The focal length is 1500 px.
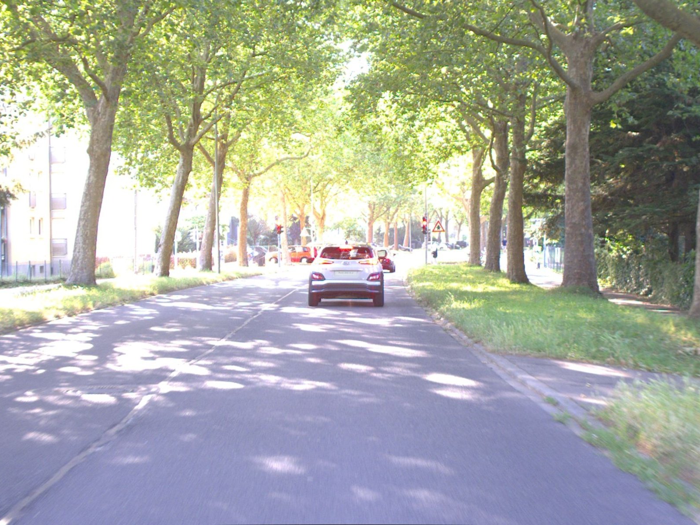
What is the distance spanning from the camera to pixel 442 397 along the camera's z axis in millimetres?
15781

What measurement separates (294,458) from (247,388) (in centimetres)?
555

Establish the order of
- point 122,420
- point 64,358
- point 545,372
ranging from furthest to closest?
point 64,358 → point 545,372 → point 122,420

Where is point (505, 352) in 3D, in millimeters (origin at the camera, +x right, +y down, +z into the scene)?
(2173, 1247, 20997)

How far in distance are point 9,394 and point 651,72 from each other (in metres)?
32.1

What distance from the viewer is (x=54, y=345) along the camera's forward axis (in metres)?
23.7

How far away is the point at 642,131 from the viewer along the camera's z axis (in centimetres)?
5143

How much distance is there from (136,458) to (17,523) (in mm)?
2620

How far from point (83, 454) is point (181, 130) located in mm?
49600

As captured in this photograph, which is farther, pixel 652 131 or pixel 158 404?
pixel 652 131

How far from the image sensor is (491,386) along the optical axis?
16.9 meters

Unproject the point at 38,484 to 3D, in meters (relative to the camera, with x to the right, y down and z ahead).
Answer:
(-2.07, 1.47, 9.95)

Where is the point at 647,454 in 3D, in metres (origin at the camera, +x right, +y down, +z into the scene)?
(2.11, 1.35, 10.65)

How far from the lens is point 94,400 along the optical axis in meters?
15.3

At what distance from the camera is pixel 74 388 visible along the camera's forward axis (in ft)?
54.8

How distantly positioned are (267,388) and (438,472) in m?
6.35

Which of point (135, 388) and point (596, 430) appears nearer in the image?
point (596, 430)

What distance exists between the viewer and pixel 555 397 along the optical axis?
51.0 feet

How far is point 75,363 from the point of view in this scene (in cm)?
1986

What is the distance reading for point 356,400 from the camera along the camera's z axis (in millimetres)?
15354

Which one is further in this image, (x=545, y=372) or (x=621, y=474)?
(x=545, y=372)

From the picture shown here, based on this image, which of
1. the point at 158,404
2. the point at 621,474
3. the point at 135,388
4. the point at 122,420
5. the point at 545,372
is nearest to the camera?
the point at 621,474

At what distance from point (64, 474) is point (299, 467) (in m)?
1.63
